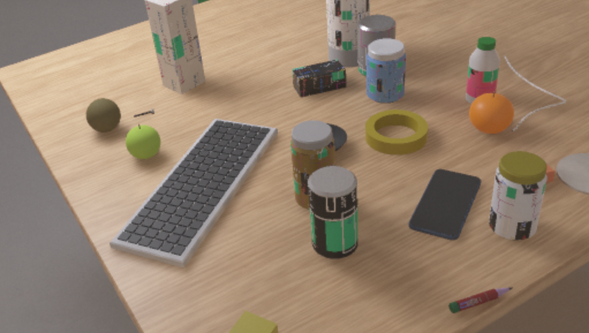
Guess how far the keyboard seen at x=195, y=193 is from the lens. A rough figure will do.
1.03 m.
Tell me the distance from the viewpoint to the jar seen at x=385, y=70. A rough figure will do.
1.19 m.
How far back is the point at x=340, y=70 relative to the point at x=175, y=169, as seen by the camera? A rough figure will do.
0.19 m.
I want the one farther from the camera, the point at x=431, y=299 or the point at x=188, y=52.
The point at x=188, y=52.
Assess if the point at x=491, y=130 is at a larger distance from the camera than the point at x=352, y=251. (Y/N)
Y.
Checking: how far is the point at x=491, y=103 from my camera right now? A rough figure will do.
1.09 m.
